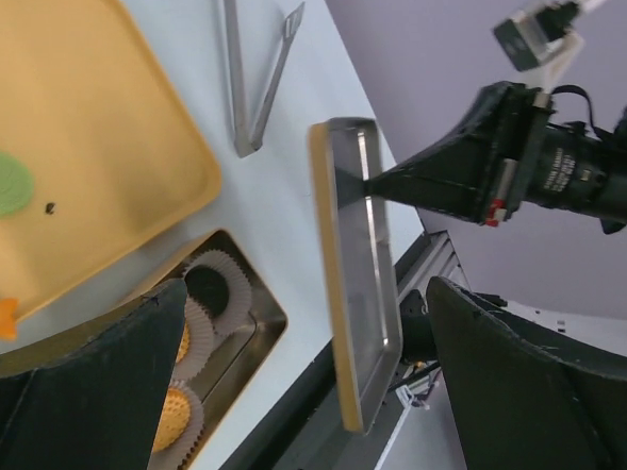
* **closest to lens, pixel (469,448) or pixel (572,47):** pixel (469,448)
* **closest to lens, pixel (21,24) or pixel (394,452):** pixel (21,24)
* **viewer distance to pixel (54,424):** 74 millimeters
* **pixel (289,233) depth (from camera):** 491 millimeters
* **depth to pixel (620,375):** 61 millimeters
